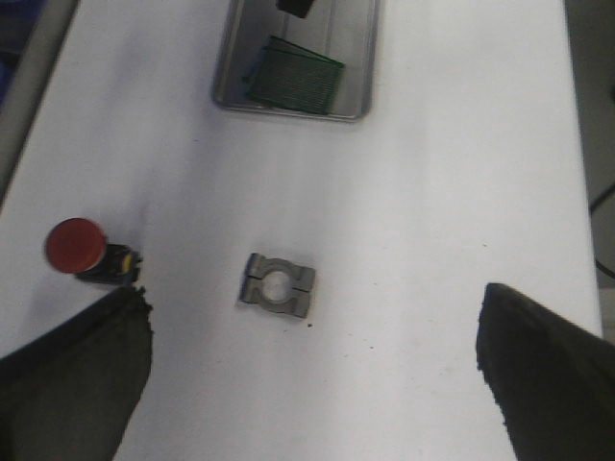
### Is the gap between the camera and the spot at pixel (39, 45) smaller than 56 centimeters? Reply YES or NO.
YES

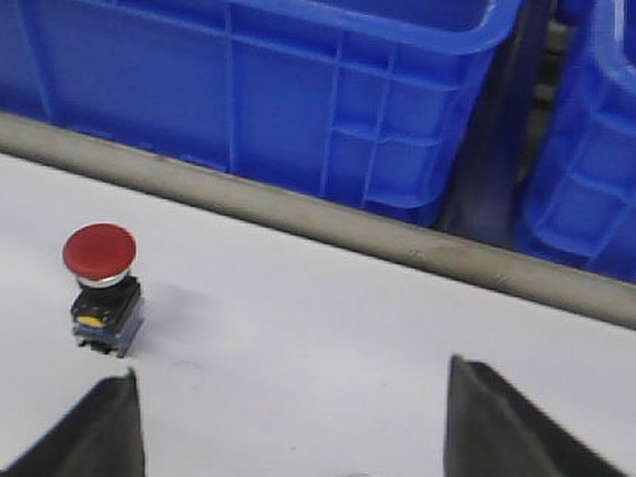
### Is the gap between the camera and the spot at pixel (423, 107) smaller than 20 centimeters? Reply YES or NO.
NO

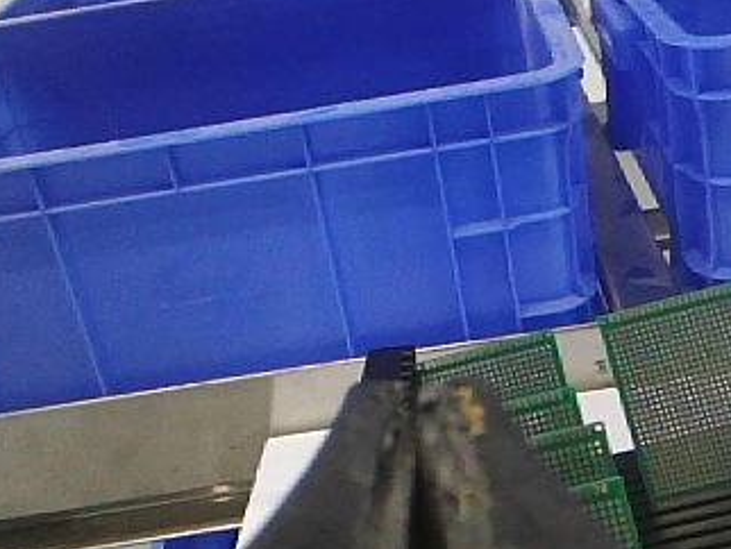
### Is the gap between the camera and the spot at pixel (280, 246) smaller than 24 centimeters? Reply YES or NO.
NO

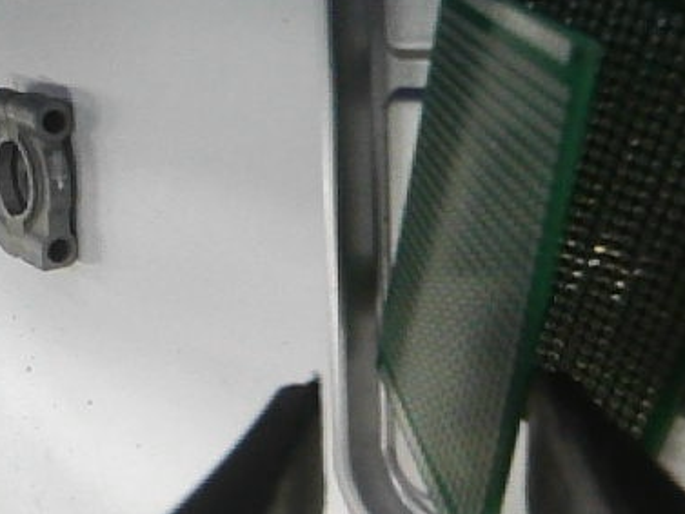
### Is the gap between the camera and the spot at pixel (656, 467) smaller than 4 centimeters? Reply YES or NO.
NO

